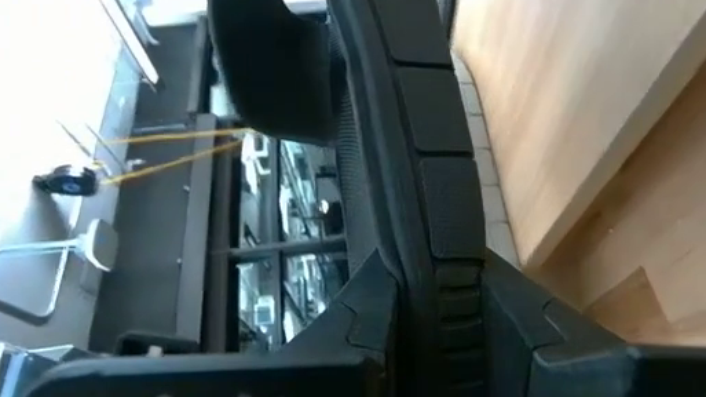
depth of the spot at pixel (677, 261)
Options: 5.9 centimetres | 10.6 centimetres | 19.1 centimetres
19.1 centimetres
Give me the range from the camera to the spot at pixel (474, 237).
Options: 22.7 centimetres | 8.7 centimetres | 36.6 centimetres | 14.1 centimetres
8.7 centimetres
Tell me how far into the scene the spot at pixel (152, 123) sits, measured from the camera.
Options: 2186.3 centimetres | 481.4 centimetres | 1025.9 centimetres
481.4 centimetres
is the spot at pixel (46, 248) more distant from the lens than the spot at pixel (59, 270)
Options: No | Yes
No
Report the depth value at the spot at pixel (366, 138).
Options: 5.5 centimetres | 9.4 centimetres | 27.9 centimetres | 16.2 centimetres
9.4 centimetres
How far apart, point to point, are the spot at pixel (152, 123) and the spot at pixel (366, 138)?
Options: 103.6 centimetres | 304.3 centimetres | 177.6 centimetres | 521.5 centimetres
521.5 centimetres
